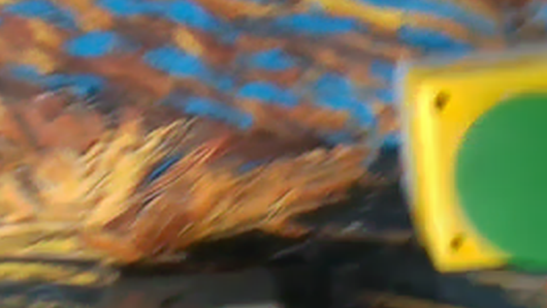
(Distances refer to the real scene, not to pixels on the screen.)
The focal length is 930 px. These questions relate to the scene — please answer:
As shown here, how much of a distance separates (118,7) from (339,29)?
0.09 metres

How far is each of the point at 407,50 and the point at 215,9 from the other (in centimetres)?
8.1

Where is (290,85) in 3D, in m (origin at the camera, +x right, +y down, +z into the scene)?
(0.007, -0.028, 0.387)

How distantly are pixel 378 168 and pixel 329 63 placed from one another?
1.96 inches

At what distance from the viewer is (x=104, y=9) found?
0.38m

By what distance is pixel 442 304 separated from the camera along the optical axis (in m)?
0.41

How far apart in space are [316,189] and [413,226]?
0.146 feet

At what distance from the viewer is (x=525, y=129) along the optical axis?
30.8 centimetres

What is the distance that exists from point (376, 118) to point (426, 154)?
66mm

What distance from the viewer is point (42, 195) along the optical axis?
0.40 metres

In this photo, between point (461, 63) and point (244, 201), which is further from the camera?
point (244, 201)

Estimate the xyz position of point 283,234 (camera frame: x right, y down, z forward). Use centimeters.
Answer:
(0.4, 3.4, 40.0)

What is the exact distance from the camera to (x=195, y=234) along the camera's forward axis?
39.9 centimetres

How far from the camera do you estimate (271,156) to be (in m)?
0.39

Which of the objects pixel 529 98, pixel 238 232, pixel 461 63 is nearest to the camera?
pixel 529 98

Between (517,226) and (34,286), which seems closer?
(517,226)

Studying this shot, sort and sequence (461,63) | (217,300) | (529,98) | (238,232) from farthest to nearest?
(238,232) → (217,300) → (461,63) → (529,98)

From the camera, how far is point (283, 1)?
0.38 meters

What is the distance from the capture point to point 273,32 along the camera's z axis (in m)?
0.38

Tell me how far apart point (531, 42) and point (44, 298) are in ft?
0.76

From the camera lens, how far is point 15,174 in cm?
39.2

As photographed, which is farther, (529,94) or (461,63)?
(461,63)

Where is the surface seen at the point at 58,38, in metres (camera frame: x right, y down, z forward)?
(-0.088, -0.047, 0.380)
